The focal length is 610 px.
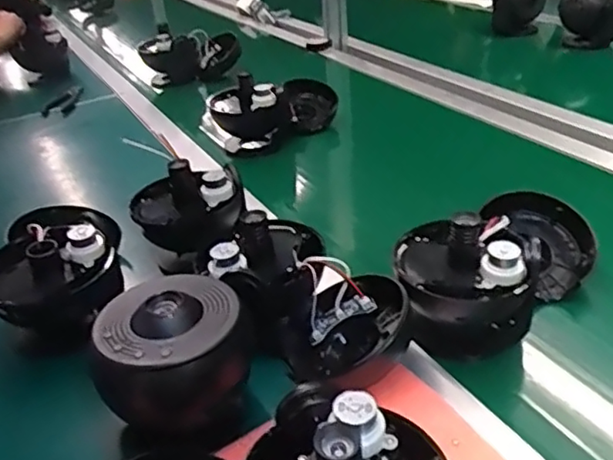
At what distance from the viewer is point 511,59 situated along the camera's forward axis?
4.639 feet

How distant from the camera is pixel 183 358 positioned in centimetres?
39.6

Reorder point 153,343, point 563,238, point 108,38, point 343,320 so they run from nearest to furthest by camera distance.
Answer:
point 153,343
point 343,320
point 563,238
point 108,38

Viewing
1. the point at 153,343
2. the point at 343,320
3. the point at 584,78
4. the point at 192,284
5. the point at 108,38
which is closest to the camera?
the point at 153,343

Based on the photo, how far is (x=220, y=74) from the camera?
3.952ft

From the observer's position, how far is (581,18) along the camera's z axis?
1141 millimetres

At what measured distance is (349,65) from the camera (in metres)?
1.263

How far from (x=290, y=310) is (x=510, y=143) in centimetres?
110.9

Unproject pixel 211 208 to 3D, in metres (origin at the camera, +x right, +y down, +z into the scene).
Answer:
(-0.098, -0.022, 0.631)

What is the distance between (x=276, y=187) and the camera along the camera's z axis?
2.972ft

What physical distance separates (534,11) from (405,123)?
0.360 meters

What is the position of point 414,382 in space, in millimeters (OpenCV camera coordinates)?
(83, 118, 473)

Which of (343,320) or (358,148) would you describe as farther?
(358,148)

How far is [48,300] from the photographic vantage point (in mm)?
535

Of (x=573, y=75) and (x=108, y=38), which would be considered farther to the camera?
(x=108, y=38)

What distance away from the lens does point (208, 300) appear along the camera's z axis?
45.5 centimetres

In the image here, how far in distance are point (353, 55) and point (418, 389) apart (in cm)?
99.4

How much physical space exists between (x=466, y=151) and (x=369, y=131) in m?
0.260

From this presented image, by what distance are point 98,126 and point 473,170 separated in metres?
0.934

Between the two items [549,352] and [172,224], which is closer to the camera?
[549,352]

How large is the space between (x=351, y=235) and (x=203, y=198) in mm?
1024

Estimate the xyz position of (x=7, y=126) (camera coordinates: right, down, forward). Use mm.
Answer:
(-538, -187, 1093)

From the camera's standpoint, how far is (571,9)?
3.727 feet
